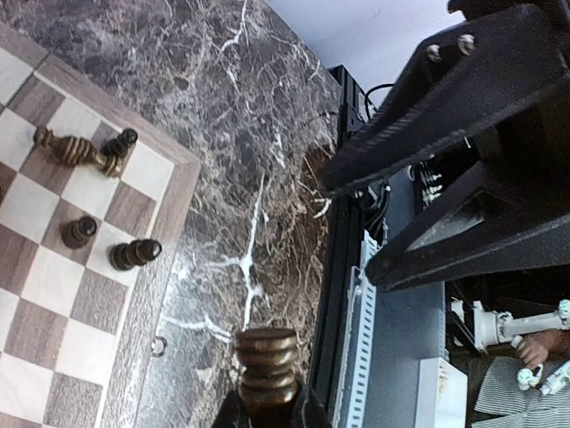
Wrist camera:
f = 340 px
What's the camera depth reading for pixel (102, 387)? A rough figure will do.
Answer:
15cm
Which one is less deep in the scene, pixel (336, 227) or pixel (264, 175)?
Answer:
pixel (264, 175)
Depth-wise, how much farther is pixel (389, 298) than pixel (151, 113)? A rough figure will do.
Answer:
24cm
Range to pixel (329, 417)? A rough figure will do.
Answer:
33cm
